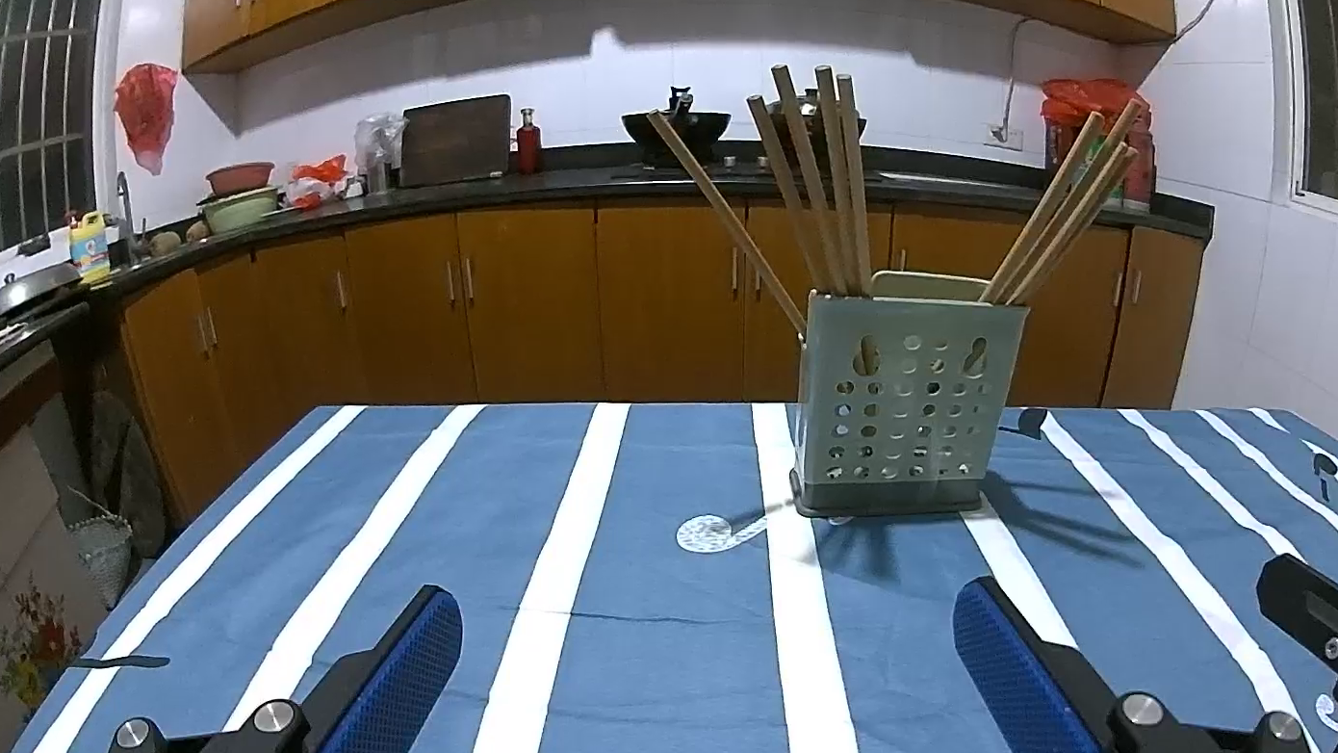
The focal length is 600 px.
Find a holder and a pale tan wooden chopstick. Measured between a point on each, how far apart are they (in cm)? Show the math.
Holder: pixel (905, 371), depth ≈ 32.7 cm
Pale tan wooden chopstick: pixel (787, 92), depth ≈ 23.7 cm
Difference across the image ≈ 14.2 cm
Depth difference = 32.7 - 23.7 = 9.0 cm
Straight-line distance = sqrt(difference across the image^2 + depth difference^2) = sqrt(14.2^2 + 9.0^2) = 16.8 cm
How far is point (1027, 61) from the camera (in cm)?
167.9
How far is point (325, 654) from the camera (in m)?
0.240
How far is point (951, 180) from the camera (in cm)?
182.4
